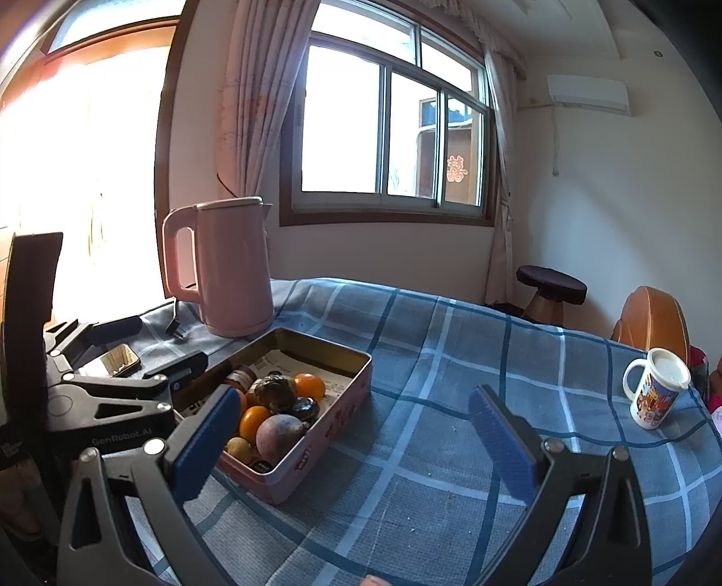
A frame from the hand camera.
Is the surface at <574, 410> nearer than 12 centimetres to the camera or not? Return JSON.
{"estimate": false}
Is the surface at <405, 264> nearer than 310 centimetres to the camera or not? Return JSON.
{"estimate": true}
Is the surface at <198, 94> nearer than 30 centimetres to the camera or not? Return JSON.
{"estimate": false}
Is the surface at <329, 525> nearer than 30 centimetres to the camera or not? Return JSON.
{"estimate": true}
